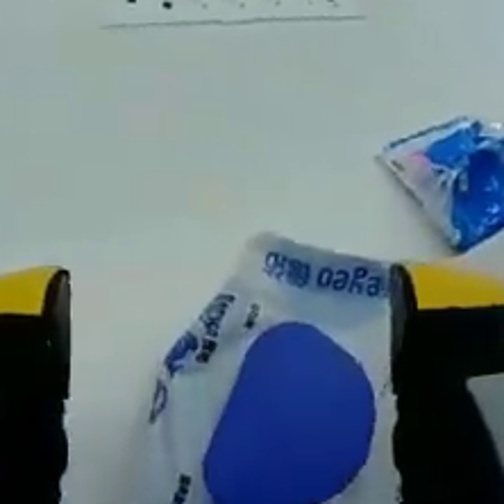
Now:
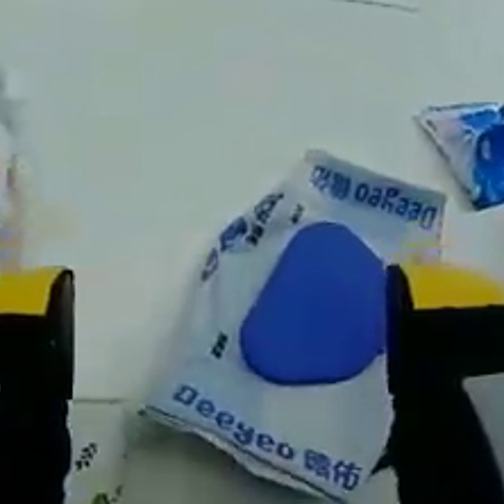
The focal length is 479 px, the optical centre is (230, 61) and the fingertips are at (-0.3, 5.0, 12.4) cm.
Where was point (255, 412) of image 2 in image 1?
out of view
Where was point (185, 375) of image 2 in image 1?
out of view
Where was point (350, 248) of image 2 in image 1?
[318, 347]
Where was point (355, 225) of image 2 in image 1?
[321, 321]
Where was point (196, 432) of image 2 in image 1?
out of view
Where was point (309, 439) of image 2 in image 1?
out of view
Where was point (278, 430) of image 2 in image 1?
out of view
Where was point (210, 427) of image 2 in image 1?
out of view
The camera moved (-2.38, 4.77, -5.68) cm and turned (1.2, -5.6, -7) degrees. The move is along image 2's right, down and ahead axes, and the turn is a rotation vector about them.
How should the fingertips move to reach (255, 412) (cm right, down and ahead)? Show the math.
Same point in image 1: out of view, so can't triangulate
Estimated depth: about 16.8 cm
Right of the camera: about 1.1 cm
Down from the camera: about 15.3 cm
From the fingertips = (right, down, depth) - fingertips = (1.1, 15.3, 16.8) - (-0.3, 5.0, 12.4) = (1.4, 10.3, 4.4) cm
If I closed now, would that point be between the fingertips? no
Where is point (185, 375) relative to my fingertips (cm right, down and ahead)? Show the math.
Same point in image 1: out of view, so can't triangulate
Estimated depth: about 17.4 cm
Right of the camera: about -2.0 cm
Down from the camera: about 13.6 cm
From the fingertips = (right, down, depth) - fingertips = (-2.0, 13.6, 17.4) - (-0.3, 5.0, 12.4) = (-1.7, 8.6, 5.0) cm
If I closed now, would that point be between the fingertips? no
